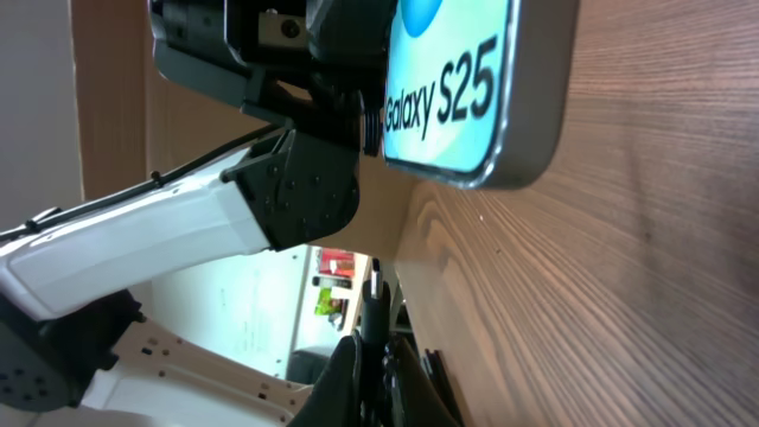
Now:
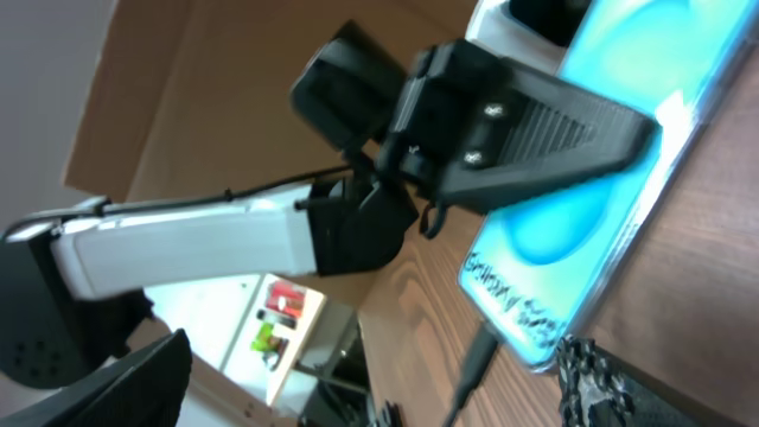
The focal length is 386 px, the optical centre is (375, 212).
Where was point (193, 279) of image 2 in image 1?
[149, 273]
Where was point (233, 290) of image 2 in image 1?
[285, 262]
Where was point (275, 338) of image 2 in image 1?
[336, 300]
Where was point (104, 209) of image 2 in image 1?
[39, 223]
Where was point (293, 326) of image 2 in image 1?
[349, 286]
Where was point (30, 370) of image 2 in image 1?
[22, 396]
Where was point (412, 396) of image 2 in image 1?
[449, 341]
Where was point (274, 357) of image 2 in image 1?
[339, 317]
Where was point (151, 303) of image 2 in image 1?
[137, 303]
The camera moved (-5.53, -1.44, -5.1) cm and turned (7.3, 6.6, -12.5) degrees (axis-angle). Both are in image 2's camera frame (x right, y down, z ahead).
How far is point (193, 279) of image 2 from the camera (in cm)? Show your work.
In image 1: (149, 273)
Lens distortion: small
With the camera's turn undone = (149, 273) rotated by (-7.3, -6.6, 12.5) degrees = (64, 270)
Shift in x = 64 - 193 = -129 px
Pixels from centre = 64 - 375 = -311 px
Depth = (focal length · move right - pixels from centre · move ahead) / shift = (386 · (-5.53) - (-311) · (-5.1)) / (-129) = (-2134.58 - 1586.1) / (-129) = -3720.68 / (-129) = 28.8 cm
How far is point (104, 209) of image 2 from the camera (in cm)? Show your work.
In image 1: (39, 223)
Lens distortion: small
With the camera's turn undone = (39, 223) rotated by (-7.3, -6.6, 12.5) degrees = (-47, 189)
Shift in x = -47 - 104 = -151 px
Pixels from centre = -47 - 375 = -422 px
Depth = (focal length · move right - pixels from centre · move ahead) / shift = (386 · (-5.53) - (-422) · (-5.1)) / (-151) = (-2134.58 - 2152.2) / (-151) = -4286.78 / (-151) = 28.4 cm
